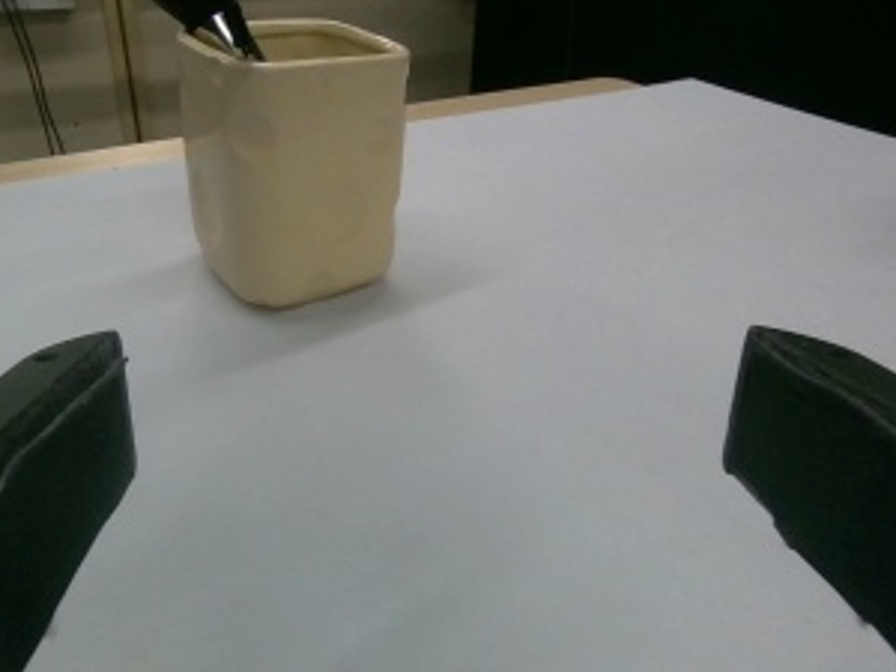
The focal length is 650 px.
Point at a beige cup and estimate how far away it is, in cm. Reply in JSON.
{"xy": [297, 114], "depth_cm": 24.3}
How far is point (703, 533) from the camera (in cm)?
20.4
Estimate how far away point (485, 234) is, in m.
0.371
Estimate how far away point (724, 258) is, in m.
0.358
